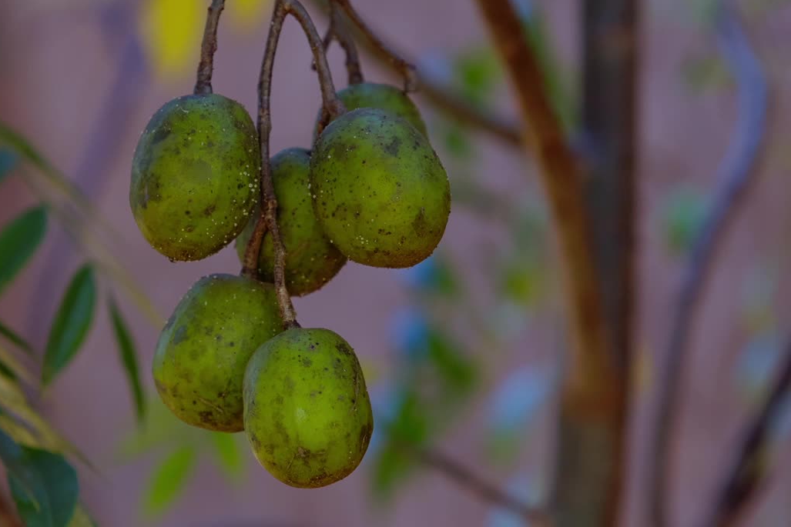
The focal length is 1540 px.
**distance from the unripe fruit at 196,175 to the thin branch at 480,487? Use millimetres. Leave out the unit.**
418

**Is it the case that the cluster of green fruit at 316,231 is closer to the camera than the brown twig at 710,238? Yes or no?**
yes

**Between the unripe fruit at 196,175 and the thin branch at 480,487, which is nearer the lens?**
unripe fruit

**Which one is less deep in the scene, the spot at 198,334 or the spot at 423,331?**
spot at 198,334

**Judge whether the spot at 301,392 lies more than 1000 mm away from the camera. Yes or no?**
no

**Please report the distance between the lens and the spot at 268,361. Use millimetres. Leave out the unit.**
521

**I want to know how far the brown twig at 710,238 is from the cluster of green fruit at 316,231. Use millimetres. Leave out the unit.**
539

